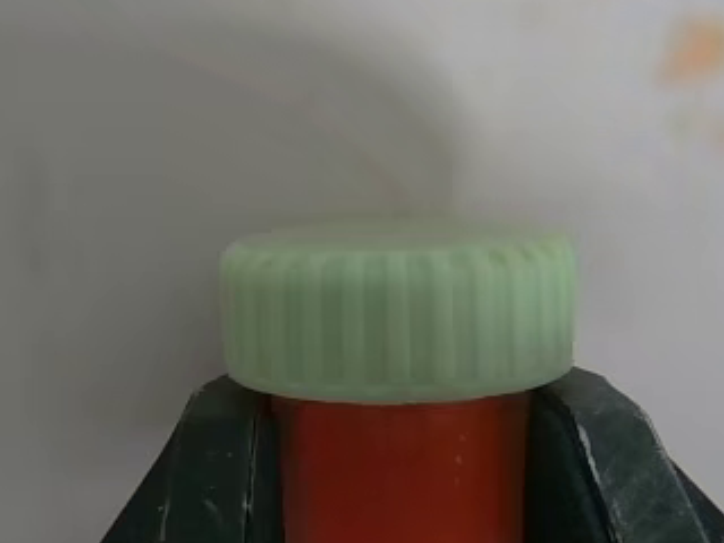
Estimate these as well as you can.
Looking through the camera, the spot at <363, 383> is about 0.075 m away.
The spot at <37, 349> has a depth from the camera of 0.098 m.
Of the spot at <503, 240> and the spot at <537, 7>, the one nearer the lens is the spot at <503, 240>.
The distance between the lens and the spot at <702, 64> is 0.106 m.
Taking depth into account, the spot at <702, 64> and the spot at <37, 349> are 0.083 m apart.
Looking through the camera, the spot at <546, 462> is about 0.078 m away.
